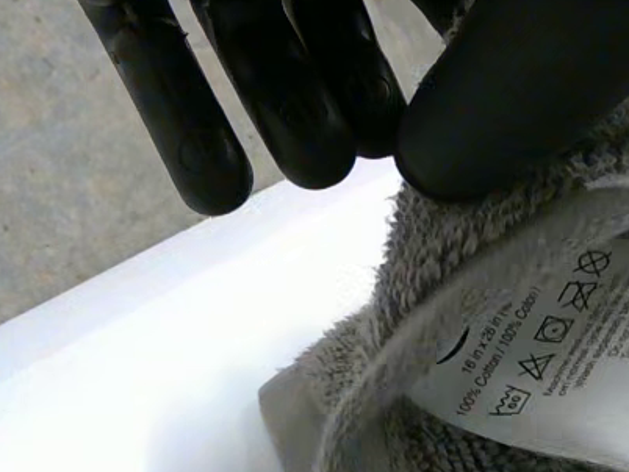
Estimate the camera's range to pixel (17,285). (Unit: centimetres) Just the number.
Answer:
52.8
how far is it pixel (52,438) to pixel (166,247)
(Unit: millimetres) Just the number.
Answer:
217
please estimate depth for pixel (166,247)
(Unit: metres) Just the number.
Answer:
0.537
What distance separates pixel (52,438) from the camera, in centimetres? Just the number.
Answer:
34.3
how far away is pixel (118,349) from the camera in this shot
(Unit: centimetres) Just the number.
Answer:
40.6
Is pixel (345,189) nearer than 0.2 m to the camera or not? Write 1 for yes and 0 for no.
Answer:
0
